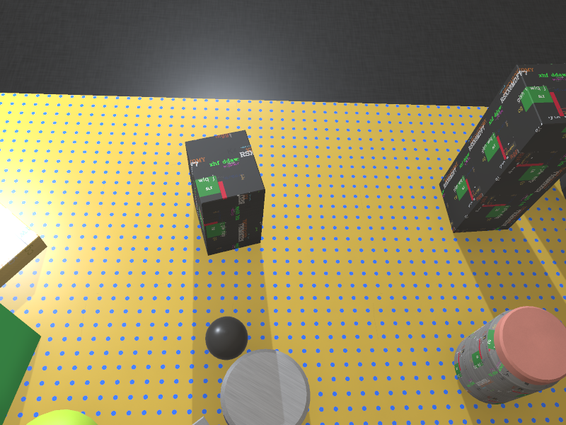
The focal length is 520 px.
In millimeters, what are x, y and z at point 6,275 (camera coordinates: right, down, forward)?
(-290, 66, 546)

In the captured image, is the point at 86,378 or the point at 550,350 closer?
the point at 550,350

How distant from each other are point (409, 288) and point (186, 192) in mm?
284

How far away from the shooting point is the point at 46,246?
574mm

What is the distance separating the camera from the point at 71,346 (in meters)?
0.528

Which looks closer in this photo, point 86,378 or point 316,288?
point 86,378

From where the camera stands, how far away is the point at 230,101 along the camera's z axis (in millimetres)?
694

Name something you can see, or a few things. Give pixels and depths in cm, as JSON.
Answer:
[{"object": "box", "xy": [510, 152], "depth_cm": 49.1}, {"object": "ball", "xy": [226, 338], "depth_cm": 50.2}, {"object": "can", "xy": [264, 390], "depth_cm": 48.8}]

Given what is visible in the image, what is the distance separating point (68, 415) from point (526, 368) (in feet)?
1.285

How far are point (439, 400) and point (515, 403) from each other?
7.9 centimetres

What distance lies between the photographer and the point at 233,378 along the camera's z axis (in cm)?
49.1

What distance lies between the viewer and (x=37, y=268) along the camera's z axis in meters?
0.564

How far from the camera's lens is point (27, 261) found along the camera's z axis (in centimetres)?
56.3

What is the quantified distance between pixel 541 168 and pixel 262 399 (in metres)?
0.348

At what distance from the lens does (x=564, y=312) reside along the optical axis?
58.6cm

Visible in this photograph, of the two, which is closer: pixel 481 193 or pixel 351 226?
pixel 481 193

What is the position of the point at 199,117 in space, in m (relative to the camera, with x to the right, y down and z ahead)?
(-0.108, -0.124, 0.678)

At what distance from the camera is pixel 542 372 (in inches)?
17.39
